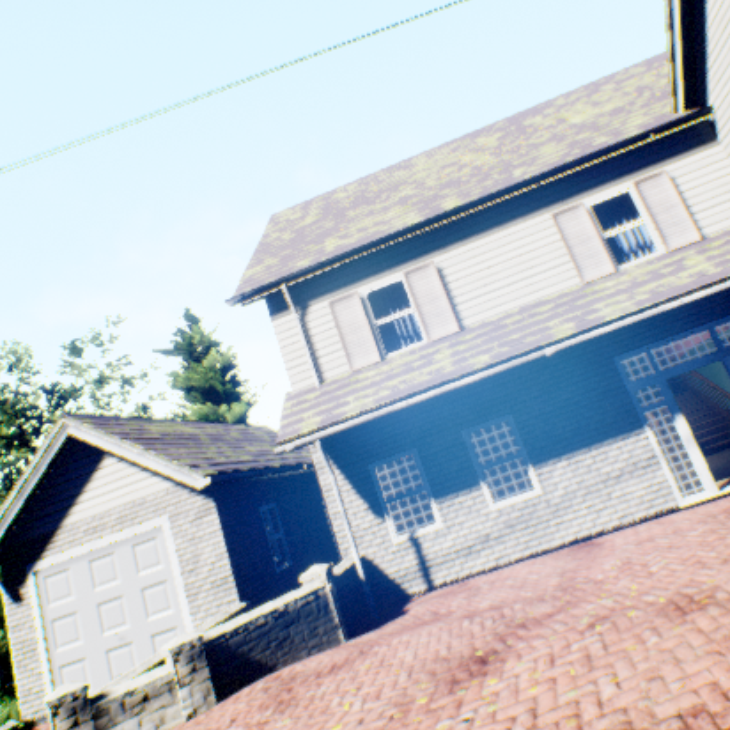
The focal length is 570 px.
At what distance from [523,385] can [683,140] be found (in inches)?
237

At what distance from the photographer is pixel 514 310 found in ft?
37.3

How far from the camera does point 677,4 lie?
9661mm

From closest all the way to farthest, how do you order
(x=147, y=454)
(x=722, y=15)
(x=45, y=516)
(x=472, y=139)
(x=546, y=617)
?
(x=546, y=617)
(x=722, y=15)
(x=147, y=454)
(x=45, y=516)
(x=472, y=139)

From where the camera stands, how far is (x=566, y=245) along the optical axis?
11223mm

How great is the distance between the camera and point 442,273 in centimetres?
1186

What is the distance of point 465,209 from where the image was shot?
453 inches

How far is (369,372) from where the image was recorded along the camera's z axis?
38.3 ft

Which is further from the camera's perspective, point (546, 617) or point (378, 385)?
point (378, 385)

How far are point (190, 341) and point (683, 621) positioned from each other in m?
27.6

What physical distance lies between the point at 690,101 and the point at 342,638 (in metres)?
12.1

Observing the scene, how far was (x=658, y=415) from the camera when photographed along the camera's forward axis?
673 inches

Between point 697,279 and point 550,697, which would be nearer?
point 550,697

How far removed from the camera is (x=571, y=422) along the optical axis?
10924 mm

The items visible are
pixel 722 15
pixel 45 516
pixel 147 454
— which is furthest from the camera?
pixel 45 516

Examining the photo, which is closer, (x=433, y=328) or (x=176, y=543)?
(x=433, y=328)

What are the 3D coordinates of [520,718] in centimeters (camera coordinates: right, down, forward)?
(117, 260, 438)

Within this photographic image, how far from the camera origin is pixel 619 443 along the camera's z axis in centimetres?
1068

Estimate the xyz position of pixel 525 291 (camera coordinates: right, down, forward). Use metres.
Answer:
(3.32, -1.55, 11.42)

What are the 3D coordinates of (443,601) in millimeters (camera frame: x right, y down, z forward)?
(1345, 3882, 9695)

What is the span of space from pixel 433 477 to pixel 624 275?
547 centimetres

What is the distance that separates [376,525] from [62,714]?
19.3 feet

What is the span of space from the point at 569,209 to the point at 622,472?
17.3ft
